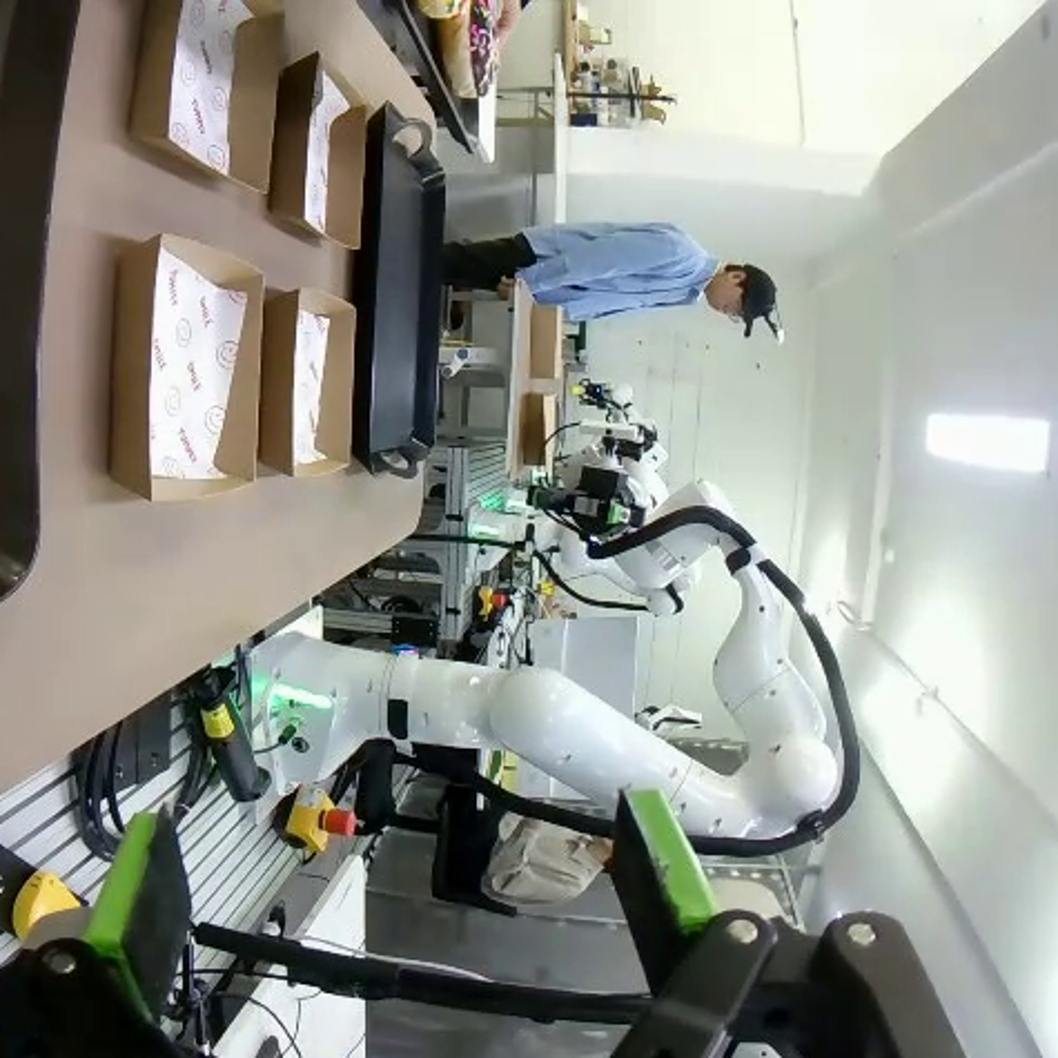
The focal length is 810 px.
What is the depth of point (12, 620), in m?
0.35
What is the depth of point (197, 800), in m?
0.83
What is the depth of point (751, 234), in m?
4.40
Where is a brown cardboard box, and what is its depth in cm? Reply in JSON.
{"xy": [335, 377], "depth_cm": 72.4}
